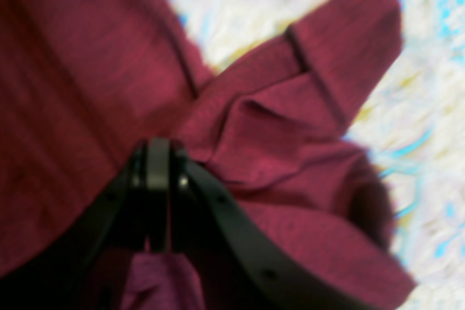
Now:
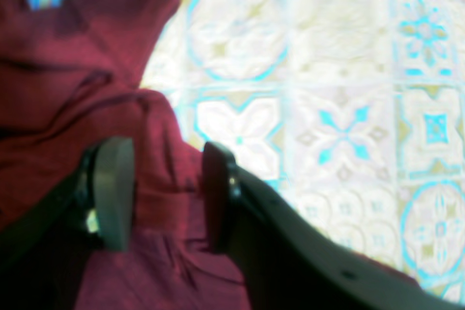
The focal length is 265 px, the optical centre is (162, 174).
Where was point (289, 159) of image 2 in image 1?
[407, 244]
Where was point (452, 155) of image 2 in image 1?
out of view
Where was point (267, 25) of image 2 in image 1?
[422, 98]
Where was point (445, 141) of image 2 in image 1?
out of view
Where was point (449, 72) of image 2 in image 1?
out of view
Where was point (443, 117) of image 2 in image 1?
out of view
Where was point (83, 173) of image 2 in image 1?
on the gripper
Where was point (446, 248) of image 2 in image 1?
out of view
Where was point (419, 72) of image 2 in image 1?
out of view
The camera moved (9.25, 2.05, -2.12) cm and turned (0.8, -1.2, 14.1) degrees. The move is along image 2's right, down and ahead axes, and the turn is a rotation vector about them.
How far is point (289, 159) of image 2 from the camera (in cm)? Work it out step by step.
In image 1: (407, 244)
Lens distortion: small
Corrected for the turn = (407, 244) rotated by (-0.8, 1.2, -14.1) degrees = (428, 185)
Shift in x = 428 - 289 = 139 px
Pixels from centre = 428 - 162 = 266 px
Depth = (focal length · move right - pixels from centre · move ahead) / shift = (265 · 9.25 - 266 · (-2.12)) / 139 = (2451.25 - (-563.92)) / 139 = 3015.17 / 139 = 21.7 cm
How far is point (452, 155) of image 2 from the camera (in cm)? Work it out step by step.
In image 1: out of view, so can't triangulate
Depth ≈ 22.4 cm
